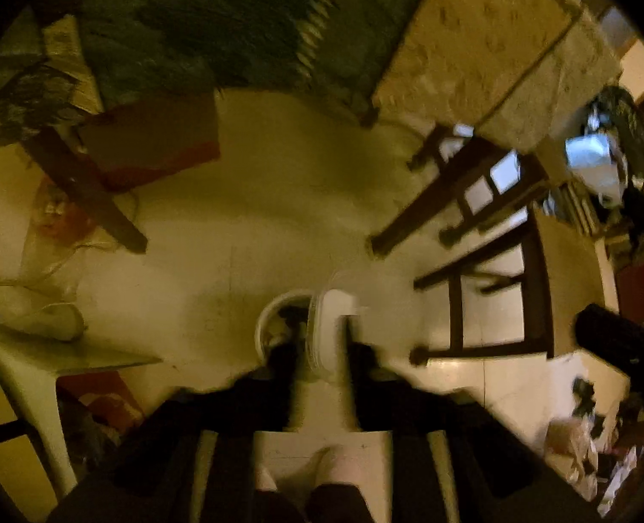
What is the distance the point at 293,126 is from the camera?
0.736 meters

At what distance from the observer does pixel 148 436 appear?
1.68 inches

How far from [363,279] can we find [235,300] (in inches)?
12.05

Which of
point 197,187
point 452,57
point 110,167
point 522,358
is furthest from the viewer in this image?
point 522,358

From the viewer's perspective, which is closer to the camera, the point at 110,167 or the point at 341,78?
the point at 341,78

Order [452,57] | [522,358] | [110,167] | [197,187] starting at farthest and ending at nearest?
[522,358]
[197,187]
[110,167]
[452,57]

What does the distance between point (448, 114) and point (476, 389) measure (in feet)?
2.629

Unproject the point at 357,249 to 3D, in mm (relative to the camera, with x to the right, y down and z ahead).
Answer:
(90, -30, 658)

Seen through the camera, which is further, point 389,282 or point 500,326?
point 500,326

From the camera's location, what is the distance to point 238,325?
53.0 cm

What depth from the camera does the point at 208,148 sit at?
0.596m

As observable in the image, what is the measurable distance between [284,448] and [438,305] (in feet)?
1.800

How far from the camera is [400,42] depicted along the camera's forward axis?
13.1cm

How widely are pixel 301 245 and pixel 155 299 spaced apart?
367mm

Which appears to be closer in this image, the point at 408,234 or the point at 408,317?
the point at 408,234

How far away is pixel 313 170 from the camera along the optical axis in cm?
69.9

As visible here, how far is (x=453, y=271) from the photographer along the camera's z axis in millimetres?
530

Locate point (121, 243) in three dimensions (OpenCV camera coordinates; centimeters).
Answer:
(-43.5, -3.7, 44.5)

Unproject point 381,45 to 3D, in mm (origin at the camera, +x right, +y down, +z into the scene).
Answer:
(42, -153, 135)

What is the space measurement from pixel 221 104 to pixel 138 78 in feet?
2.376

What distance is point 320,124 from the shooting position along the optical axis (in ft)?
2.516

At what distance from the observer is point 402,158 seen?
0.809 meters

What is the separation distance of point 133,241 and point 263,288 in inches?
12.65
